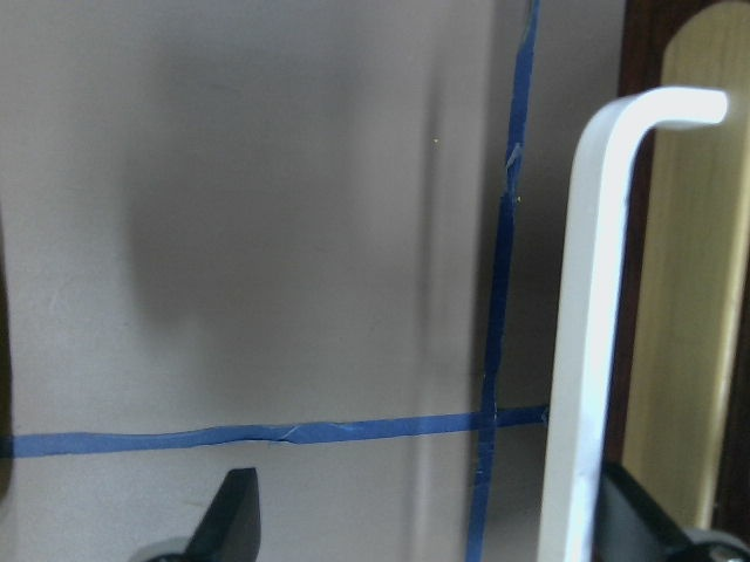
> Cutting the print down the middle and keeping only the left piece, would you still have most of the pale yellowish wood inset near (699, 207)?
no
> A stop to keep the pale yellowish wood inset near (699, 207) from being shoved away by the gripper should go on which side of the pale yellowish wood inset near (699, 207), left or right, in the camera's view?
right
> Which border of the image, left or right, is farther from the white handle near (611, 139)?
left
